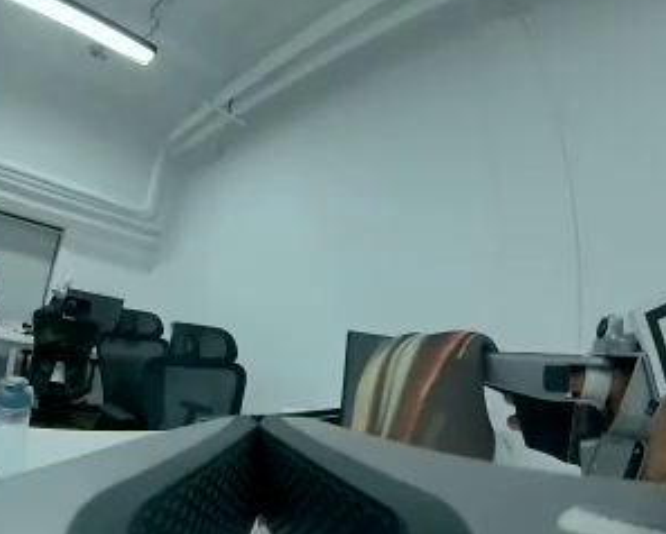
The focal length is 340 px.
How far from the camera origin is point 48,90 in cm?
218.4

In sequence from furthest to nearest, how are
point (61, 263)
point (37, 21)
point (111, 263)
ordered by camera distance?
point (111, 263) > point (61, 263) > point (37, 21)

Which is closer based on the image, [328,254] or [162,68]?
[328,254]

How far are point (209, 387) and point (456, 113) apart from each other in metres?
1.720

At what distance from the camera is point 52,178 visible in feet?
6.698

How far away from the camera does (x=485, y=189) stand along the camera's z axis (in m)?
1.428

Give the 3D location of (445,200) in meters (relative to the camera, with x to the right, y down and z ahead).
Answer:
(0.515, -0.295, 1.537)

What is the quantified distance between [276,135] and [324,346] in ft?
5.445

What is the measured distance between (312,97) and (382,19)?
33.97 inches

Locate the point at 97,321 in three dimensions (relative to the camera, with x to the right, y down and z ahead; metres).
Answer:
(-1.701, 0.430, 2.075)

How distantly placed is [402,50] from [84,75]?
286.4cm

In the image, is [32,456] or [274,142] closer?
[32,456]

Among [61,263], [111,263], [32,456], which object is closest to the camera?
[32,456]

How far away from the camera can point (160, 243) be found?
133.75 inches

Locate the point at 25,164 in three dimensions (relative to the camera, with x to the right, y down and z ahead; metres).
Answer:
(-2.647, -0.903, 2.110)

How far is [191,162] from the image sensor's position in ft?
11.245

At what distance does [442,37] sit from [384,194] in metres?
0.999

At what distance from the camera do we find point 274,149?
2.471 metres

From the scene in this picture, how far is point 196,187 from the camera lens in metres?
3.161

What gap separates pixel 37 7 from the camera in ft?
3.883

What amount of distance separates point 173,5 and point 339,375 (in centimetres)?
276.7

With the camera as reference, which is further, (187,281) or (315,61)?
(187,281)

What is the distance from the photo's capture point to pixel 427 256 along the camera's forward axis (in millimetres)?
1532
